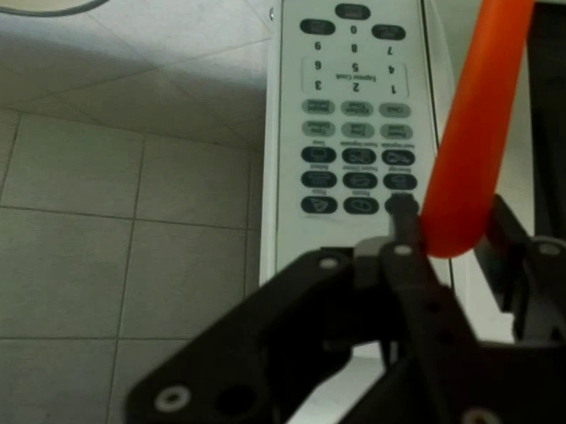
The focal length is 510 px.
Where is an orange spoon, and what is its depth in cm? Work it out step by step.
Pixel: (473, 144)
Edges: (459, 81), (513, 94)
Apparent size = √((513 − 459)² + (94 − 81)²) = 56 px
Physical size ≈ 1.7 cm
Depth = focal length × physical size ÷ apparent size = 510 × 1.7 ÷ 56 = 15.5 cm
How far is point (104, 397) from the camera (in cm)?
42.6
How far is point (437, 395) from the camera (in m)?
0.073
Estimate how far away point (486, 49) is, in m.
0.158
